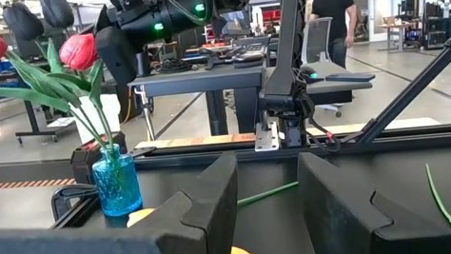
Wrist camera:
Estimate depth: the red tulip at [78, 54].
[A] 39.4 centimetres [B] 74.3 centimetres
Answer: [A] 39.4 centimetres
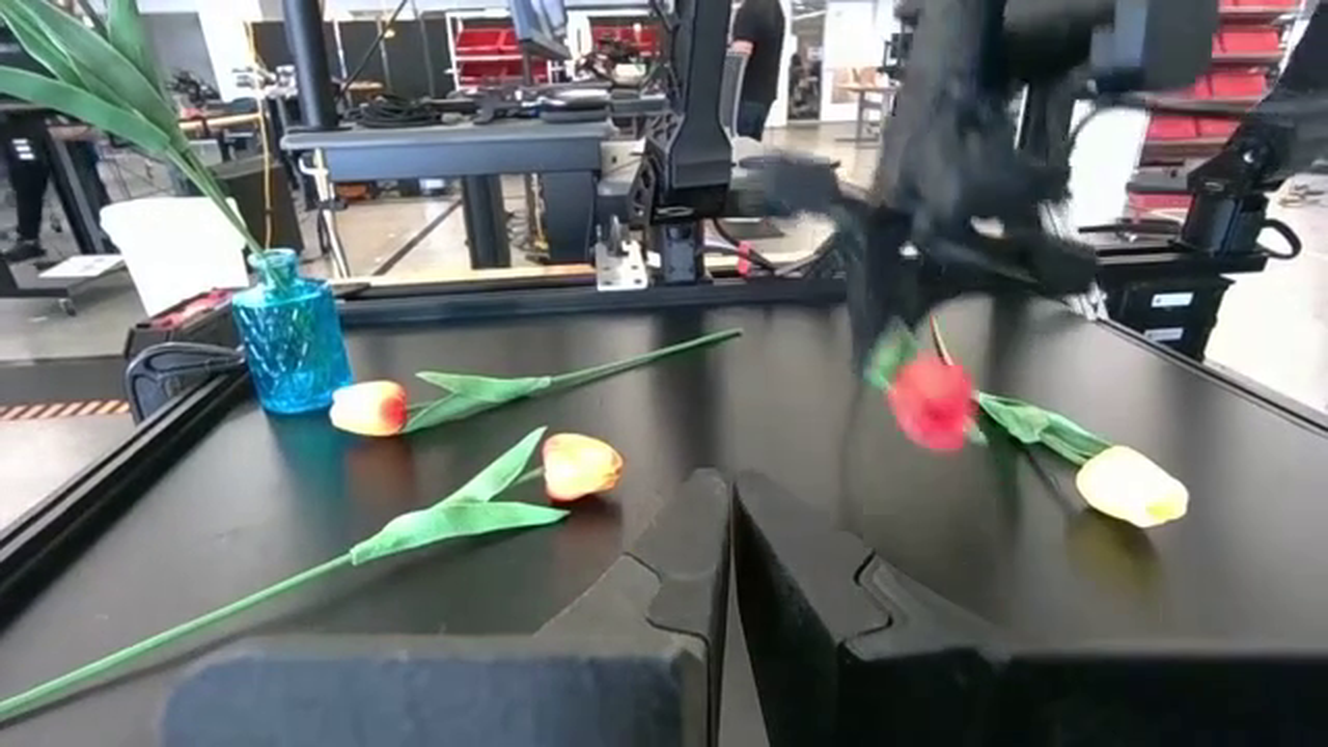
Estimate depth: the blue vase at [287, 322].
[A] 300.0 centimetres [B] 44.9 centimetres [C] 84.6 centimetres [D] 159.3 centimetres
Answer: [B] 44.9 centimetres
